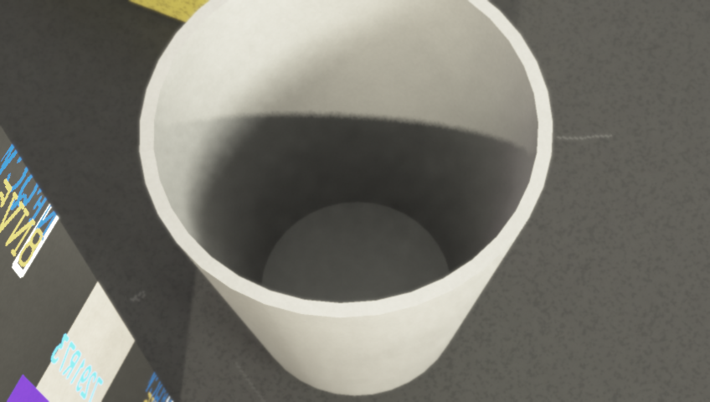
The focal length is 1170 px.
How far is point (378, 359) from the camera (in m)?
0.276
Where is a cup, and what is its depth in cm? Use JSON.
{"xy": [347, 172], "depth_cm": 33.4}
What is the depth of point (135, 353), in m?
0.273
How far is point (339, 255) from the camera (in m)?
0.341
